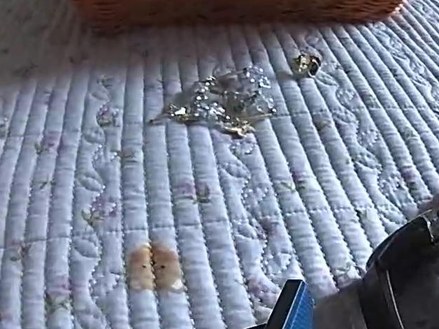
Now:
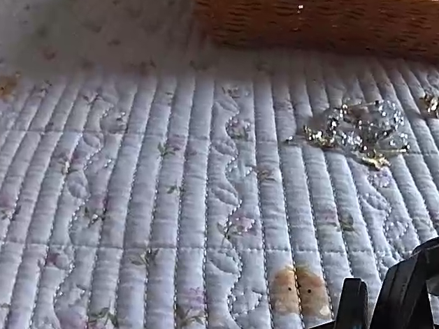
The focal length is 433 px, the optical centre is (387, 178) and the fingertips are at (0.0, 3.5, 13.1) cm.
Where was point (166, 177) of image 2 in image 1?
[39, 174]
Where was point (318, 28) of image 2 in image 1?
[189, 4]
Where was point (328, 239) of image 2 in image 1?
[183, 213]
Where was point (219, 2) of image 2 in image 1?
out of view
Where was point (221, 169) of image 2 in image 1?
[88, 158]
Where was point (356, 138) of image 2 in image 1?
[218, 109]
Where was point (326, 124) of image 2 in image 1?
[191, 99]
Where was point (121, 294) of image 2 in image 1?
[2, 290]
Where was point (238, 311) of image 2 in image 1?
[97, 293]
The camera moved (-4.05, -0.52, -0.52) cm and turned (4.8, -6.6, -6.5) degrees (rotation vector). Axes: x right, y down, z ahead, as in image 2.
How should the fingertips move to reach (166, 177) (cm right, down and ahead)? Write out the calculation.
Same point in image 1: (39, 174)
Lens distortion: too large to triangulate
Depth by eye ≈ 16.6 cm
Right of the camera ≈ -9.4 cm
Down from the camera ≈ 0.0 cm
From the fingertips = (right, down, depth) − fingertips = (-9.4, 0.0, 16.6) − (0.0, 3.5, 13.1) = (-9.4, -3.5, 3.5) cm
Between the fingers? no
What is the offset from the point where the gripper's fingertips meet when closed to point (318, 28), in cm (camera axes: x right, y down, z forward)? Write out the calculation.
Same point in image 1: (189, 4)
Lens distortion: too large to triangulate
Depth by eye ≈ 26.2 cm
Right of the camera ≈ -4.4 cm
Down from the camera ≈ -9.5 cm
From the fingertips = (right, down, depth) − fingertips = (-4.4, -9.5, 26.2) − (0.0, 3.5, 13.1) = (-4.4, -13.0, 13.1) cm
Between the fingers? no
